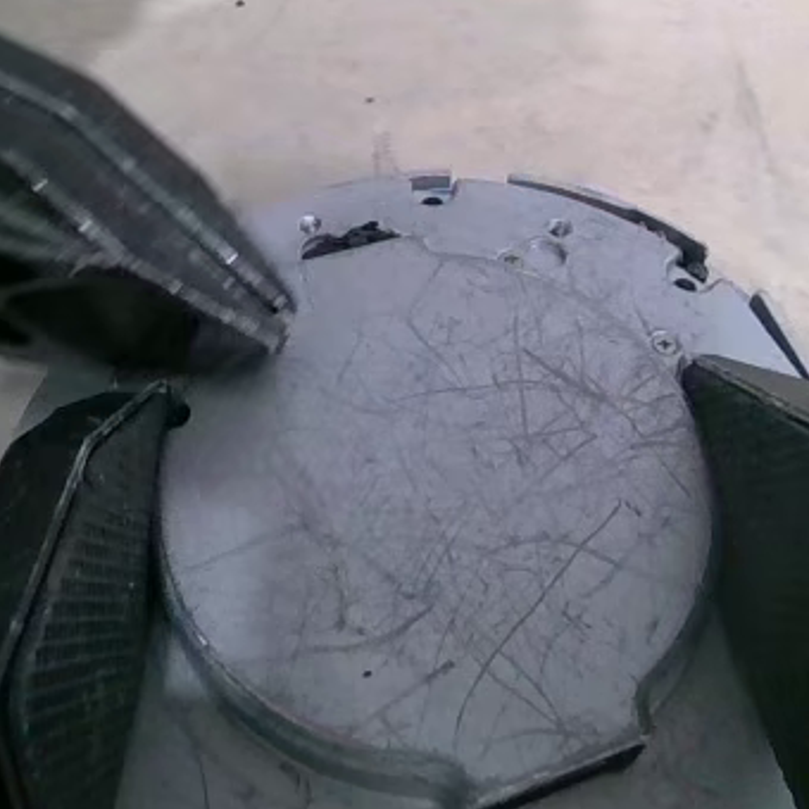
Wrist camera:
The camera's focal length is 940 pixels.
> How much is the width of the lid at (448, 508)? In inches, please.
2.0 inches
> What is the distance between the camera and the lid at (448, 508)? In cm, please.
9.2 centimetres
